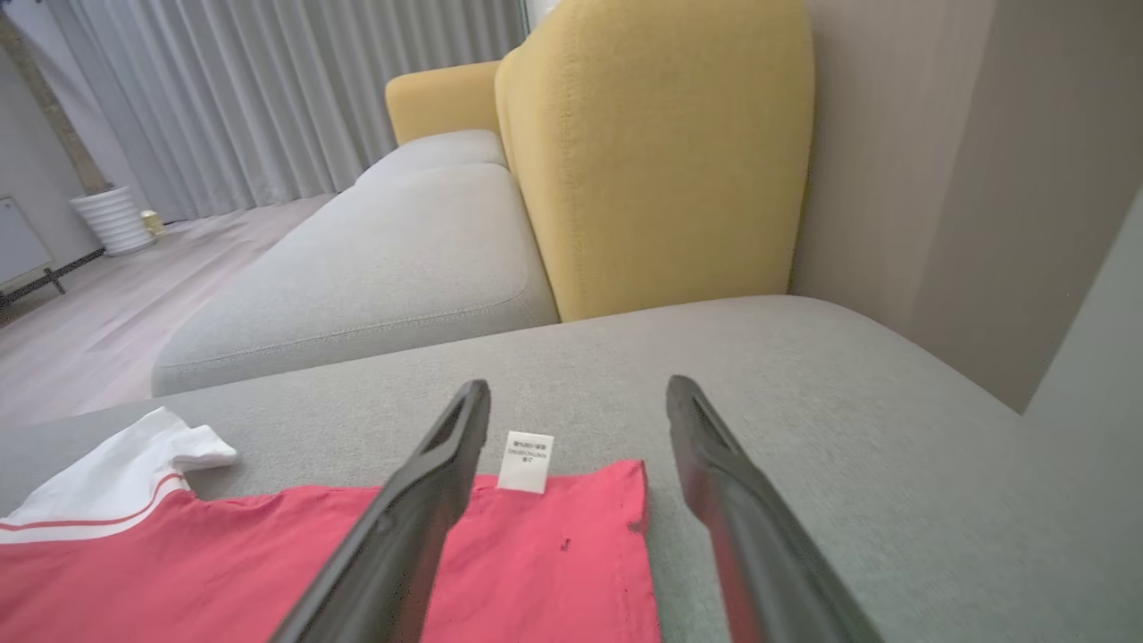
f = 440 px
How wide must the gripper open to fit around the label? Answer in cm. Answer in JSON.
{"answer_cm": 2.6}
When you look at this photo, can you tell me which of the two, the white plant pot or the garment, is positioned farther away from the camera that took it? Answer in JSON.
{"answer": "white plant pot"}
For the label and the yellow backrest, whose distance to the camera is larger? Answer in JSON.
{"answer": "yellow backrest"}
